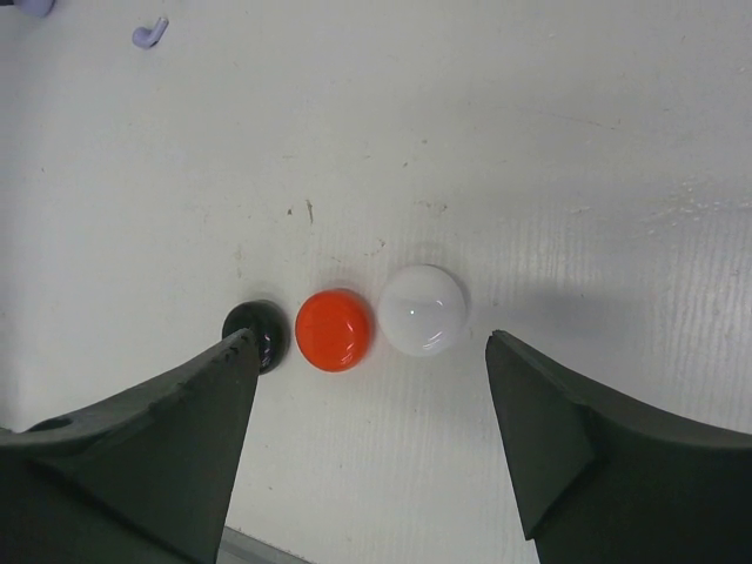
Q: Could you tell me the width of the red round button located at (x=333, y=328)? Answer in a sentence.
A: From the image, the width of the red round button located at (x=333, y=328) is estimated at 0.047 m.
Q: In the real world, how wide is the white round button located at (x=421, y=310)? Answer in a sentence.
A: The white round button located at (x=421, y=310) is roughly 0.049 m across.
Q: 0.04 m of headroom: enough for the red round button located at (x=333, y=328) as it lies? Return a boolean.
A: True
